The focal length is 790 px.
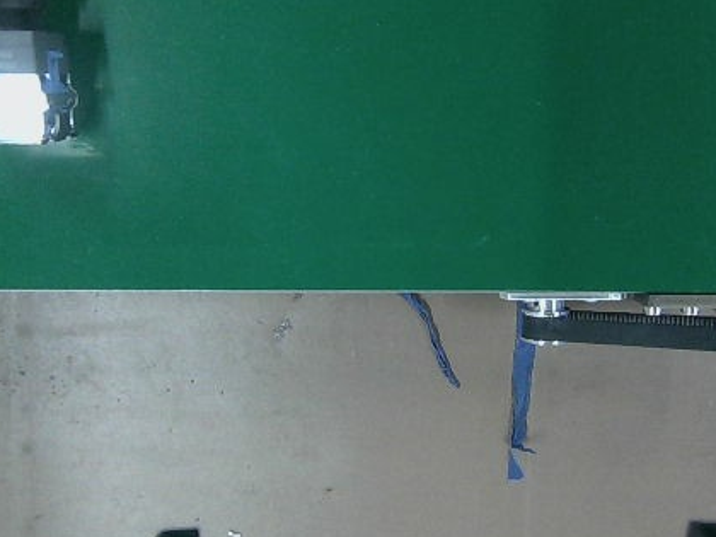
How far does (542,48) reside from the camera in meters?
0.299

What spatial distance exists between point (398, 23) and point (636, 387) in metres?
0.211

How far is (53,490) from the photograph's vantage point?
406 mm

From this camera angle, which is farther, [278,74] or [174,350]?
[174,350]

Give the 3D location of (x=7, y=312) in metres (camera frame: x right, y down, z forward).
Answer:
(-0.173, 0.022, 0.396)

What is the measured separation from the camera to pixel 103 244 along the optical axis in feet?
1.038

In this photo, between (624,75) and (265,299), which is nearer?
(624,75)

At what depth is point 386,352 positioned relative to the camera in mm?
389

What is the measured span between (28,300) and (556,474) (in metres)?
0.274

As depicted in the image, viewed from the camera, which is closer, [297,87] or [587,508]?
[297,87]

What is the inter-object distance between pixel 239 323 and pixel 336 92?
13.7 centimetres

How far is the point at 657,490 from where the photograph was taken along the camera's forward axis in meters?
0.390

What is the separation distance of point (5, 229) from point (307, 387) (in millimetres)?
156

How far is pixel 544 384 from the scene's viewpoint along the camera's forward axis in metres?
0.386

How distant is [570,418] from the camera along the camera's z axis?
1.273 feet

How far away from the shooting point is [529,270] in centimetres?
30.8

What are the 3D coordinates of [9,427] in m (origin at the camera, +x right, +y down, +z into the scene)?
(-0.175, 0.079, 0.403)

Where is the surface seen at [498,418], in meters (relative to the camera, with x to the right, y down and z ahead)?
(0.069, 0.074, 0.390)

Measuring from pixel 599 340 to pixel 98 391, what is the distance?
0.794 feet

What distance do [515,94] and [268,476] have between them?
0.223 m

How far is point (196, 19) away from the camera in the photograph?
12.02 inches
